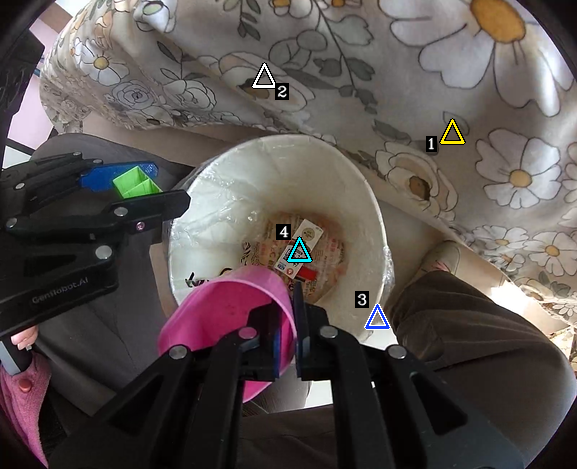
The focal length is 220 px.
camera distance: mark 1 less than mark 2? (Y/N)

Y

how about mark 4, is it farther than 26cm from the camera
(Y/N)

Y

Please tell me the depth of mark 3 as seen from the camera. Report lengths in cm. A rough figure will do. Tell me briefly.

19cm from the camera.

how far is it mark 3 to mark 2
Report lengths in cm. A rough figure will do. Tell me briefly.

Around 21cm.

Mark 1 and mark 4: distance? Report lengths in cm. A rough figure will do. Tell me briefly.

Roughly 38cm.

